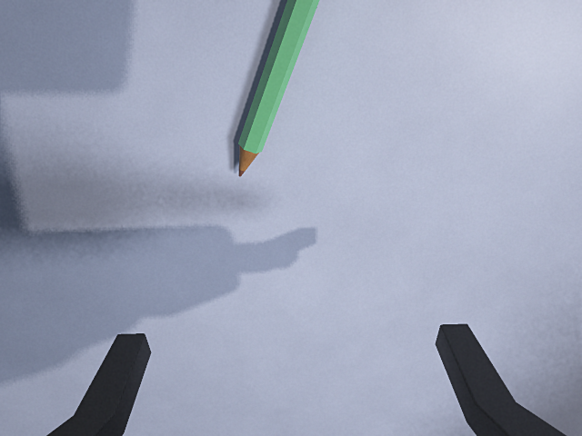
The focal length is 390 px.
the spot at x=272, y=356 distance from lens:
23.6 cm
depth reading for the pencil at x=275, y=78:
14.2 cm
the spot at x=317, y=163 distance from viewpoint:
17.1 cm
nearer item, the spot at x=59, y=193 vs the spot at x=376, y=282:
The spot at x=59, y=193
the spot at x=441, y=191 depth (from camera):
18.2 cm
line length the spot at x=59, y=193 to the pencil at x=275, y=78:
10.9 cm
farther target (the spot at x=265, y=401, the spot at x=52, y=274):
The spot at x=265, y=401
